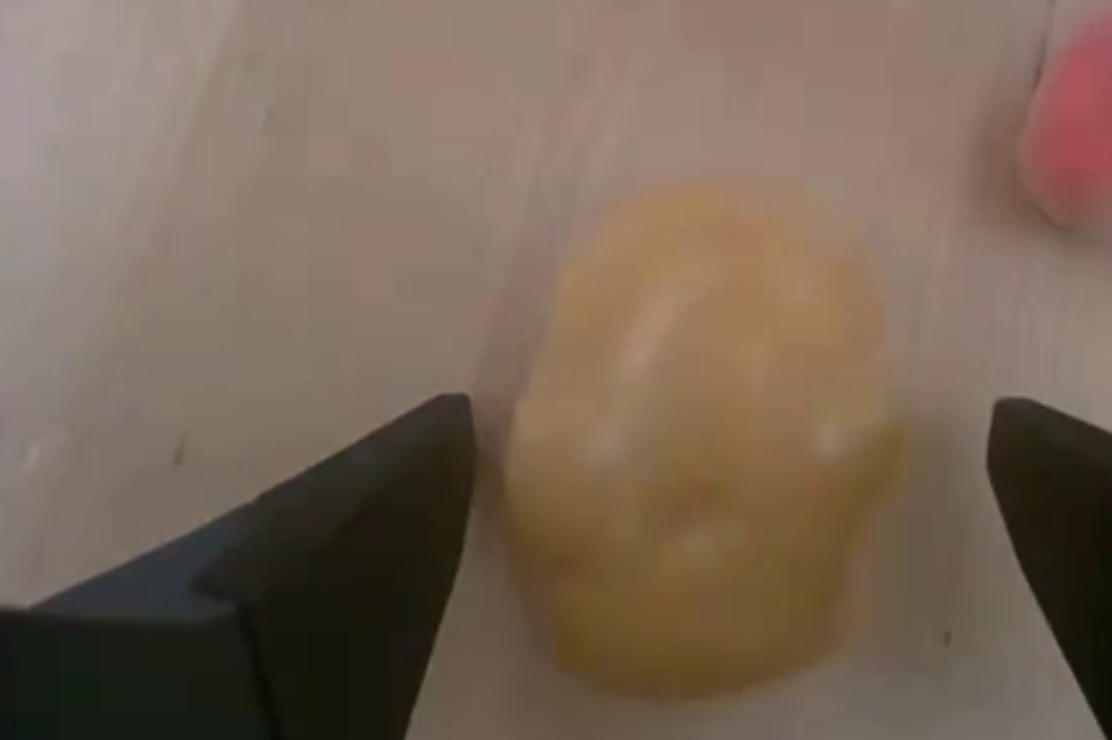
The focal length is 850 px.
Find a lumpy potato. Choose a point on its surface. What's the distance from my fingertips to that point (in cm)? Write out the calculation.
Where the fingertips would meet: pixel (716, 449), depth: about 10.9 cm
Lumpy potato: pixel (696, 428), depth: about 10.3 cm
Ahead = object depth - fingertip depth = 10.3 - 10.9 = -0.6 cm
Right of the fingertips: about -0.3 cm
Down from the fingertips: about -0.4 cm
Straight-line distance = sqrt(ahead^2 + right^2 + down^2) = sqrt((-0.6)^2 + (-0.3)^2 + (-0.4)^2) = 0.8 cm
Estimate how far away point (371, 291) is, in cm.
11.6
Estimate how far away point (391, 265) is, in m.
0.116
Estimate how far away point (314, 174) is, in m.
0.117
